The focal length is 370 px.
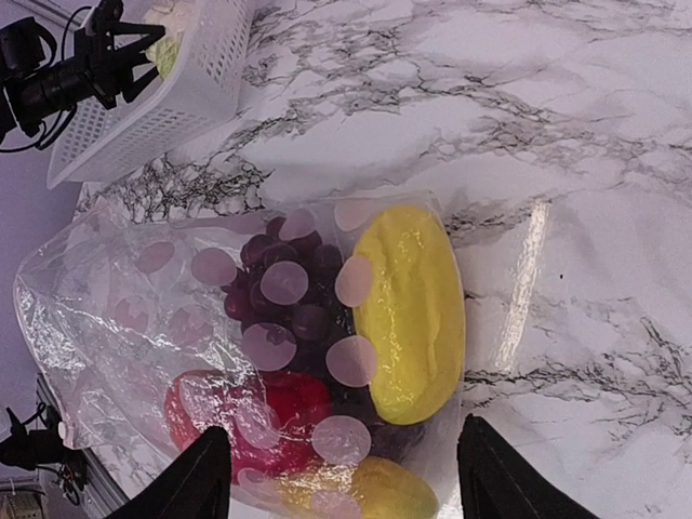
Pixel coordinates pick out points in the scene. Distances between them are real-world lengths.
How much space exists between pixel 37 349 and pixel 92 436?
0.292 feet

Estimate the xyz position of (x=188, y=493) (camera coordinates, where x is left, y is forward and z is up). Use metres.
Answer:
(0.031, 0.064, -0.050)

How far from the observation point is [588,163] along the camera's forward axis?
18.6cm

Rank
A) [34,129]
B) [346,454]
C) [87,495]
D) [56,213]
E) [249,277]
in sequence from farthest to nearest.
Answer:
[56,213] → [87,495] → [34,129] → [249,277] → [346,454]

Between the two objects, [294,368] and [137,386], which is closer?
[294,368]

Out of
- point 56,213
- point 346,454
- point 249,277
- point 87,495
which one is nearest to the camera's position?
point 346,454

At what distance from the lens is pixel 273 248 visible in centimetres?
20.1

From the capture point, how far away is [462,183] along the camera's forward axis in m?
0.227

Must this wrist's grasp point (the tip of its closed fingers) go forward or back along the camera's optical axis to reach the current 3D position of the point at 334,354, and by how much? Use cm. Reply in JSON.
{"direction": "forward", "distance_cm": 7.7}

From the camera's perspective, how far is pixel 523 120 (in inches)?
8.33

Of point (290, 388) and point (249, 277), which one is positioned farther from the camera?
point (249, 277)

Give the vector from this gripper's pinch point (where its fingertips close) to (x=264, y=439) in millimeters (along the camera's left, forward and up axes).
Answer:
(35, 64, -33)

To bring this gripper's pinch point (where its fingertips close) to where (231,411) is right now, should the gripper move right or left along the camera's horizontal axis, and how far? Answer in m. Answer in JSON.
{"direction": "left", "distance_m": 0.053}

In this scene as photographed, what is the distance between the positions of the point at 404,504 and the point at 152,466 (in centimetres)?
32.6

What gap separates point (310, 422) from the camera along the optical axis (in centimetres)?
15.6

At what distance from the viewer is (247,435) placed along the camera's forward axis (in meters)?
0.162

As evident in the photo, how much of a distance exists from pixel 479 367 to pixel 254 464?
136 mm

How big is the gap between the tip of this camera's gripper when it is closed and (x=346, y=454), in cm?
6.5

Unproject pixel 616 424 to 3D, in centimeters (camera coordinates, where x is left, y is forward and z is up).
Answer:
(-15.6, 15.2, -9.3)

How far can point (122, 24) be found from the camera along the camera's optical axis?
306 mm

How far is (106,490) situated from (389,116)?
23.47 inches

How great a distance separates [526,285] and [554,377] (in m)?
0.056

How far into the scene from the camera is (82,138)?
1.516ft

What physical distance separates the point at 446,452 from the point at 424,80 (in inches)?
10.16

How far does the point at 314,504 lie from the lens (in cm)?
15.3

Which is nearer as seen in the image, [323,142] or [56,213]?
[323,142]

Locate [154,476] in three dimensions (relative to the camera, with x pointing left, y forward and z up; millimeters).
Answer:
(207, 336, -248)
